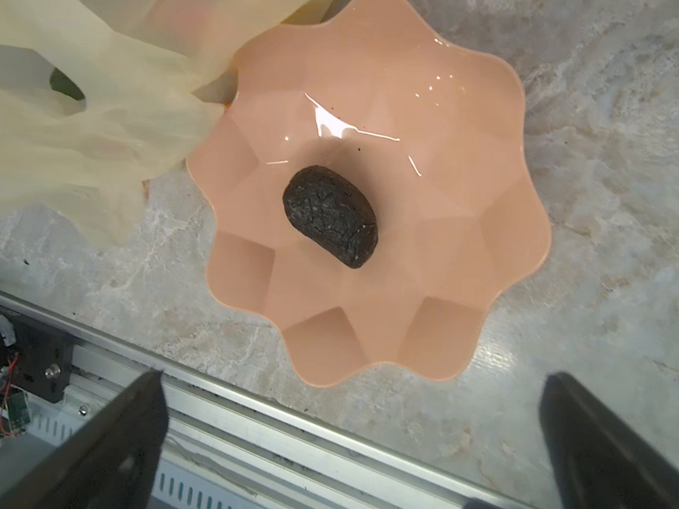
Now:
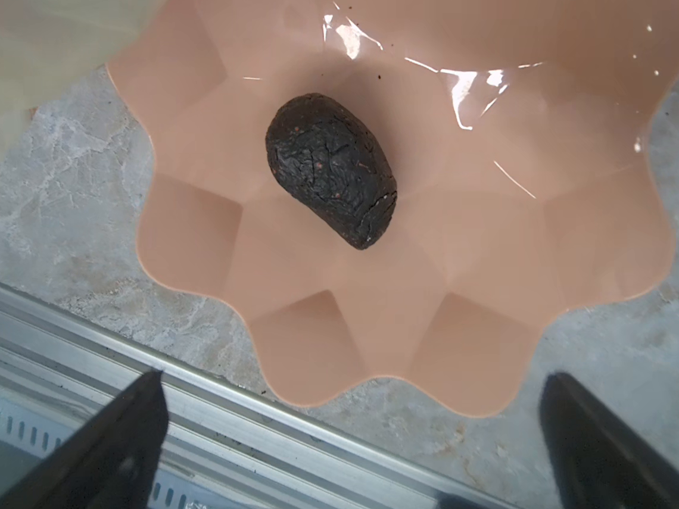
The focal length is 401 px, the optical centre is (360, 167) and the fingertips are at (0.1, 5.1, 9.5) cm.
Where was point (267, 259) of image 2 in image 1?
[294, 286]
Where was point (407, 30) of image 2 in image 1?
[371, 116]
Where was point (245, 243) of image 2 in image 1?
[278, 276]
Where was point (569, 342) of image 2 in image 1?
[540, 336]
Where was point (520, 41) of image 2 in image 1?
[438, 112]
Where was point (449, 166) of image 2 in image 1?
[414, 203]
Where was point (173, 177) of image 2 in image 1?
[229, 233]
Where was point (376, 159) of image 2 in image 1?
[355, 201]
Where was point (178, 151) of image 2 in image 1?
[231, 215]
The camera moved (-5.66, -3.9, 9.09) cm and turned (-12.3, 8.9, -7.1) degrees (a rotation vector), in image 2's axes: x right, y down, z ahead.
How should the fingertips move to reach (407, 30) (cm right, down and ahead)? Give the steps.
Same point in image 1: (371, 116)
Lens distortion: small
Without the rotation = (371, 116) rotated by (12.3, -8.9, 7.1) degrees = (319, 22)
Shift in x = 319 - 407 = -88 px
Pixels from centre = 319 - 360 = -41 px
Depth = (focal length · move right - pixels from centre · move ahead) / shift = (401 · (-5.66) - (-41) · 9.09) / (-88) = (-2269.66 - (-372.69)) / (-88) = -1896.97 / (-88) = 21.6 cm
Right of the camera ≈ 2.5 cm
Down from the camera ≈ -6.9 cm
From the fingertips = (right, down, depth) - fingertips = (2.5, -6.9, 21.6) - (0.1, 5.1, 9.5) = (2.4, -12.0, 12.1) cm
Between the fingers? no
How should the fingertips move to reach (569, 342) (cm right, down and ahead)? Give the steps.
Same point in image 1: (540, 336)
Lens distortion: small
Without the rotation = (540, 336) rotated by (12.3, -8.9, 7.1) degrees = (446, 251)
Shift in x = 446 - 569 = -123 px
Pixels from centre = 446 - 360 = 86 px
Depth = (focal length · move right - pixels from centre · move ahead) / shift = (401 · (-5.66) - 86 · 9.09) / (-123) = (-2269.66 - 781.74) / (-123) = -3051.4 / (-123) = 24.8 cm
Right of the camera ≈ 13.0 cm
Down from the camera ≈ 10.2 cm
From the fingertips = (right, down, depth) - fingertips = (13.0, 10.2, 24.8) - (0.1, 5.1, 9.5) = (12.9, 5.1, 15.3) cm
Between the fingers? no
